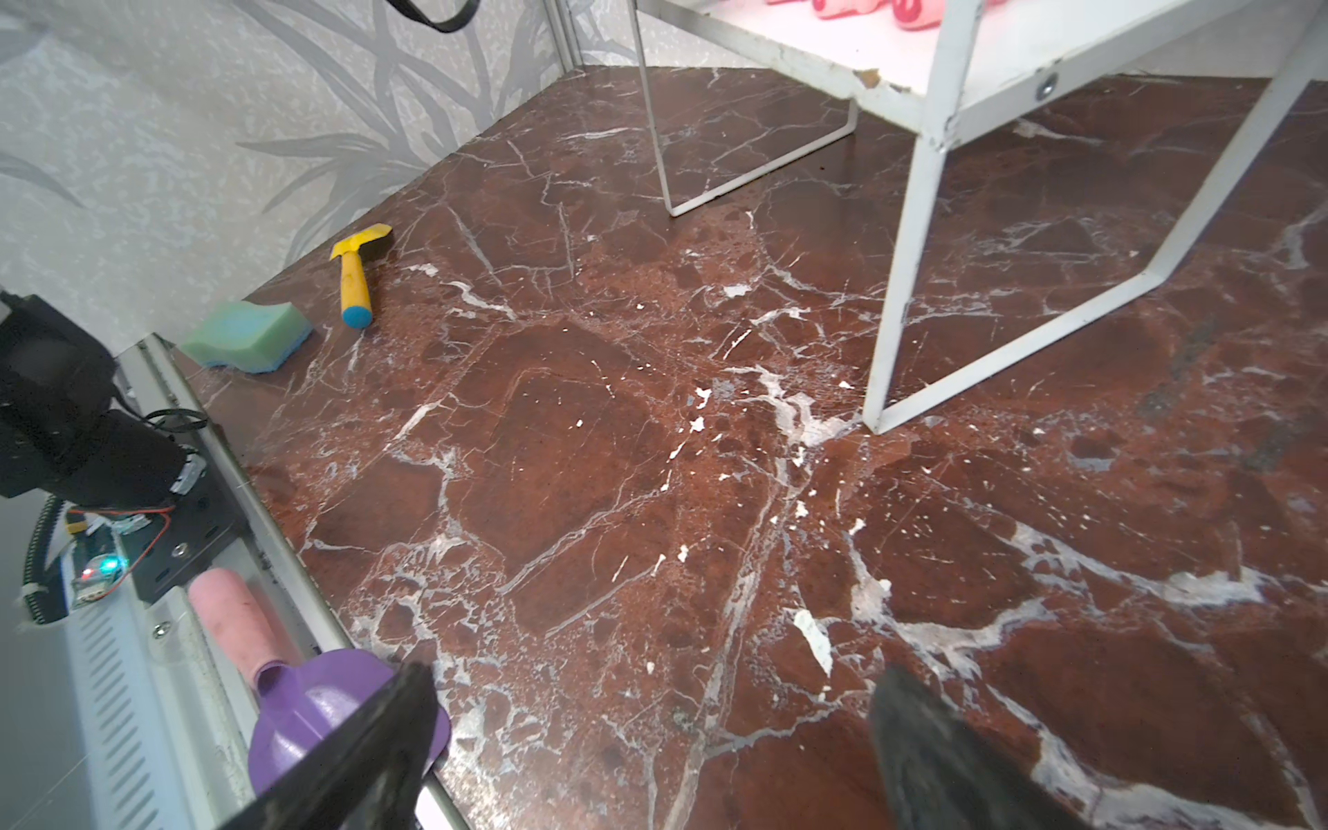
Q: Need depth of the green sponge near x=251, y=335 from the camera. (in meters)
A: The green sponge near x=251, y=335 sits about 0.443 m away.
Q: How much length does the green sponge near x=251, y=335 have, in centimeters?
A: My estimate is 11.5 cm.
